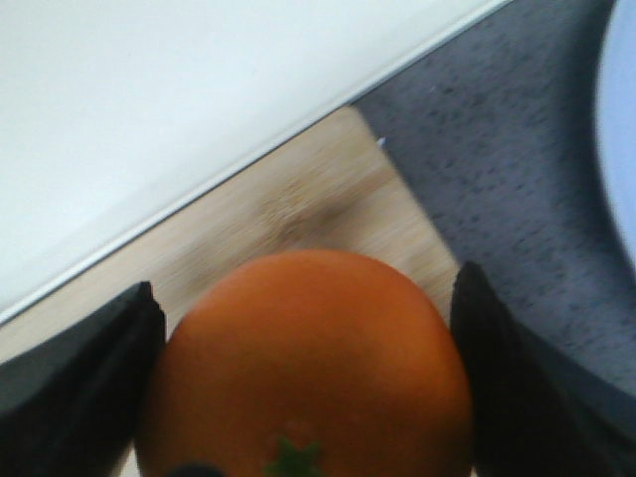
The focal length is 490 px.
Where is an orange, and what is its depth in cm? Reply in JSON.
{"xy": [319, 350], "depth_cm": 8.6}
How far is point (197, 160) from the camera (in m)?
0.197
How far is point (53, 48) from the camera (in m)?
0.215
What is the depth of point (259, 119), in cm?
19.8
